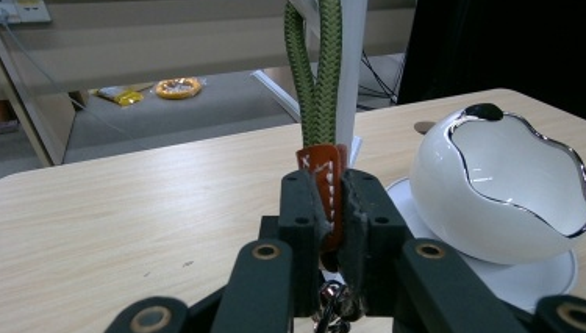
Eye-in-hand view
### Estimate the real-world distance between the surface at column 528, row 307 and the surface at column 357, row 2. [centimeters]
I'd say 25.1 centimetres.

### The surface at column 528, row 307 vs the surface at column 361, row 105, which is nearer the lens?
The surface at column 528, row 307, I think.

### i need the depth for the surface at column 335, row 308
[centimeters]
Estimated at 8.6 centimetres.

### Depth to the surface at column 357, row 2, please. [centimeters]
Close to 14.1 centimetres.

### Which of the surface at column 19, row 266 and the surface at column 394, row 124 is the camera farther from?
Farther: the surface at column 394, row 124

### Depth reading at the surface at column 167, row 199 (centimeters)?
I'd estimate 35.6 centimetres.

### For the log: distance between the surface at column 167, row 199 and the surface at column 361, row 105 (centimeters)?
Roughly 173.7 centimetres in a straight line.

